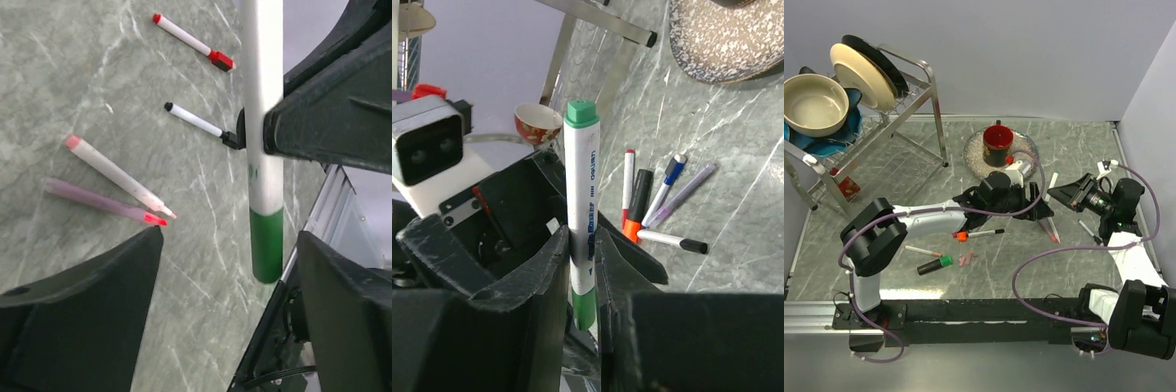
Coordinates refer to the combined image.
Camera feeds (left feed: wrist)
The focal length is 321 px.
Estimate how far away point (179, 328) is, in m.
0.29
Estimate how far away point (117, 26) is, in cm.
29.3
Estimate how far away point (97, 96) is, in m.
0.27
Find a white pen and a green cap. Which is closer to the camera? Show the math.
White pen: at (263, 65), depth ≈ 9.5 cm
Green cap: at (266, 245), depth ≈ 11.6 cm
Depths: 9.5 < 11.6
Closer to the camera: white pen
